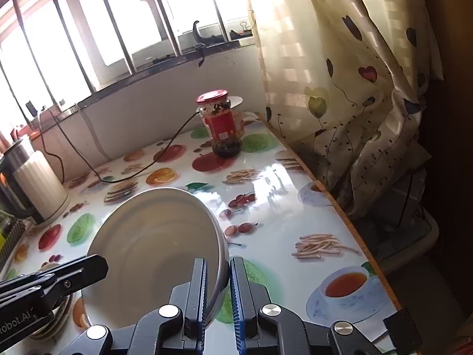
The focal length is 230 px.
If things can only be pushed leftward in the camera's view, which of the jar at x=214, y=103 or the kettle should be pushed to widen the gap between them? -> The kettle
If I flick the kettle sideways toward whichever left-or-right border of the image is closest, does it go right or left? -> Left
